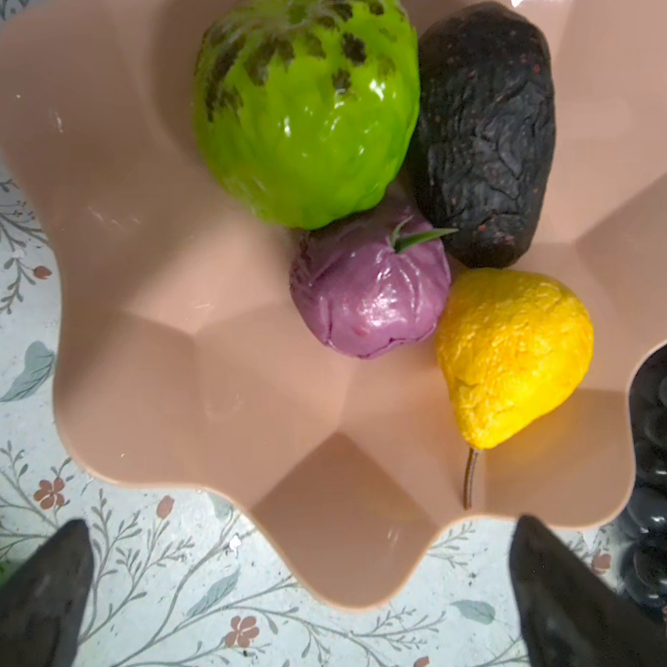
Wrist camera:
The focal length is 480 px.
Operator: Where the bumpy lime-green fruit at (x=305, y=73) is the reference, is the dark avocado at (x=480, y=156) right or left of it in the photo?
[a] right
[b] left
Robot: [a] right
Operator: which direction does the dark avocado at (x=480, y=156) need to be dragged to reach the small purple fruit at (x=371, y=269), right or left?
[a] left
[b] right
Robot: [a] left
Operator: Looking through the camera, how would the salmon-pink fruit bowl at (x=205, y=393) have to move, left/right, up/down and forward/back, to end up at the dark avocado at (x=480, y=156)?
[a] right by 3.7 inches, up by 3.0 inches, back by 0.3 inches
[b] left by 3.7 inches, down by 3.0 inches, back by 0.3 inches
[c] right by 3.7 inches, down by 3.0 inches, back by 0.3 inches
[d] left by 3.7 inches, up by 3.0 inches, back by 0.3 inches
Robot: [a] right by 3.7 inches, up by 3.0 inches, back by 0.3 inches
